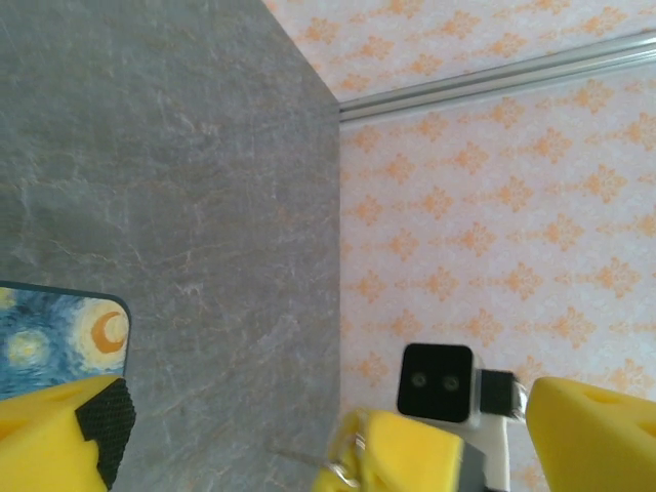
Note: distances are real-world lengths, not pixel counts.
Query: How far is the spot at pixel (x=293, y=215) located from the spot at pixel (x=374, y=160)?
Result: 287mm
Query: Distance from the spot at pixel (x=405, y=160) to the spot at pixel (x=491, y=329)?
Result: 328mm
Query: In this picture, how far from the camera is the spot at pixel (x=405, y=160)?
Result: 738mm
